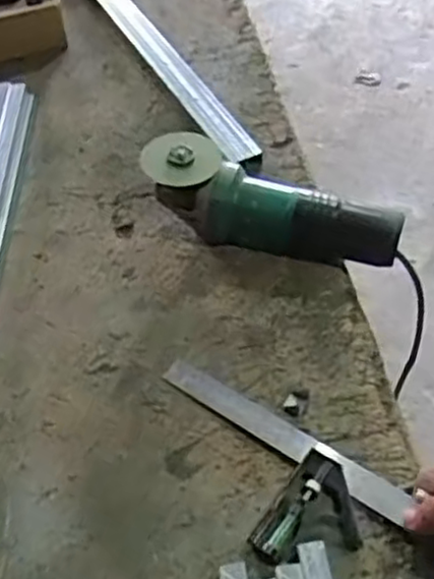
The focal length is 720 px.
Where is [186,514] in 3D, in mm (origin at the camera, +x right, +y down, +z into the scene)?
(-25, 183, 593)

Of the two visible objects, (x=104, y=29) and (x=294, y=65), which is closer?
(x=104, y=29)

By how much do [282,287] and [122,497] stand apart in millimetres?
259

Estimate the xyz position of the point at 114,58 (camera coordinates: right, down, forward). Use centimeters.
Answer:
(-14.7, -33.0, 101.1)

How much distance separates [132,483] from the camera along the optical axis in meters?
0.616

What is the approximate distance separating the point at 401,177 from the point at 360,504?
1.360m

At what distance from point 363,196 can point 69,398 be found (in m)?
1.300

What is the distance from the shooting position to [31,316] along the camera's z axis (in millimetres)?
734

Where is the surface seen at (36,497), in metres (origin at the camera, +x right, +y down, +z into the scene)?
(-0.154, 0.177, 0.615)

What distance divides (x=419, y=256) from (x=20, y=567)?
1284 millimetres

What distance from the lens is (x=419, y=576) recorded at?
1.806 ft

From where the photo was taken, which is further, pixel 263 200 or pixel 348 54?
pixel 348 54

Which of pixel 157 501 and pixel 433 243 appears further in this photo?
pixel 433 243

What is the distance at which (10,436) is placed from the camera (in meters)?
0.652

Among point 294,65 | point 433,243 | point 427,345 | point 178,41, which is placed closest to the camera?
point 178,41

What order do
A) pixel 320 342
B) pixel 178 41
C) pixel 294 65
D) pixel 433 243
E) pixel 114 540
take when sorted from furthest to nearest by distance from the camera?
pixel 294 65 > pixel 433 243 > pixel 178 41 > pixel 320 342 > pixel 114 540

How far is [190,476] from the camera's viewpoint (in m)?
0.614

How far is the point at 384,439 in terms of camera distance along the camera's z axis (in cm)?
62.0

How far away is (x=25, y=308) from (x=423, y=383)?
0.946m

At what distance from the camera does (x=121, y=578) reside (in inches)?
22.28

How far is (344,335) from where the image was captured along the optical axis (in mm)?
690

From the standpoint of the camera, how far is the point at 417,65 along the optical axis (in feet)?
6.829

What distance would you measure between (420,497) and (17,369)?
384 mm
